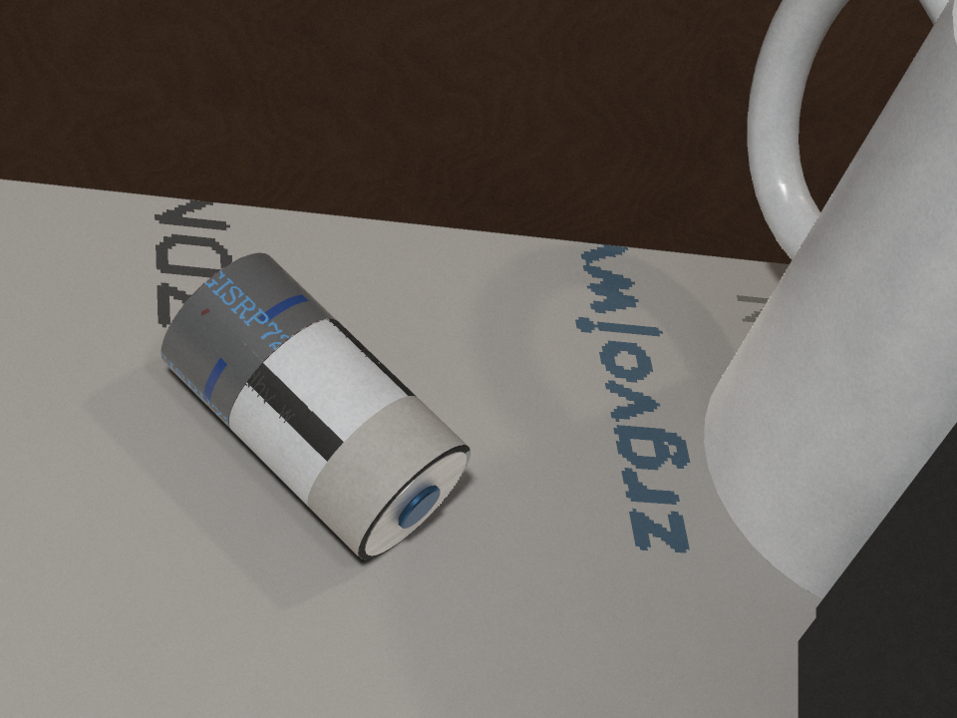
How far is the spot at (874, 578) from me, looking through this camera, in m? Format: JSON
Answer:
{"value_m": 0.354}
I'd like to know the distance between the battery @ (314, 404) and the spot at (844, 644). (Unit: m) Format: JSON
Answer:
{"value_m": 0.097}
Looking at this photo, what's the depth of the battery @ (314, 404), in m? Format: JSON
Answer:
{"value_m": 0.355}
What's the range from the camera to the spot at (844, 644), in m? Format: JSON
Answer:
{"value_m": 0.360}
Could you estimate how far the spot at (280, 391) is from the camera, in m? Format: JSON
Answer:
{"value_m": 0.356}
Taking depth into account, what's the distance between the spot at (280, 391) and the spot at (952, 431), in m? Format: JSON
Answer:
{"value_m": 0.109}
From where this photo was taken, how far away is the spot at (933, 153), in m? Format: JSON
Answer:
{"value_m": 0.332}
